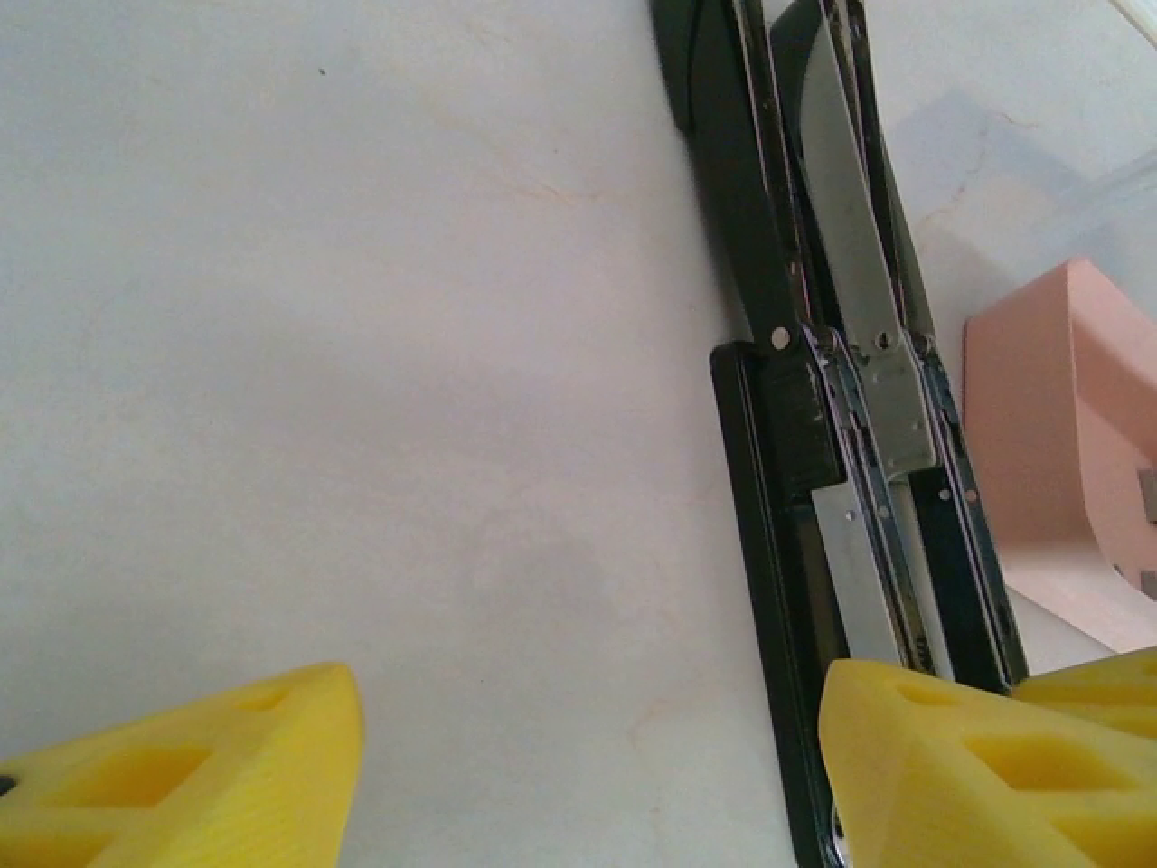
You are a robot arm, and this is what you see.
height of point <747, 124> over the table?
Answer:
It's 2.9 cm up.
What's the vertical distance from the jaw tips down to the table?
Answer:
I'd estimate 5.9 cm.
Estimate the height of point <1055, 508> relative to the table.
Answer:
Its height is 3.5 cm.
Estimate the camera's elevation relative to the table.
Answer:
The camera is at 14.2 cm.
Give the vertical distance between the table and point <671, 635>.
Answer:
It's 0.0 cm up.
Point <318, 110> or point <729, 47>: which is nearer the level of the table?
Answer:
It's point <318, 110>.
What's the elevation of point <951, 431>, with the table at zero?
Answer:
Its height is 3.0 cm.
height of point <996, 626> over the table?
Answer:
It's 3.2 cm up.
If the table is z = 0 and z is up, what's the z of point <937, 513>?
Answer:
Its height is 2.5 cm.
